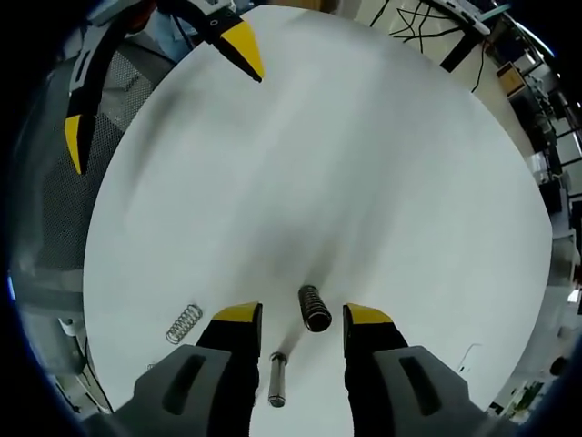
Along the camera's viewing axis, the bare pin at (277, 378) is 11 cm out.
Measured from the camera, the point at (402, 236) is 16 cm away.
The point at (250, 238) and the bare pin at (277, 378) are 11 cm apart.
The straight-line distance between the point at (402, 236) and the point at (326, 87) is 17 cm.
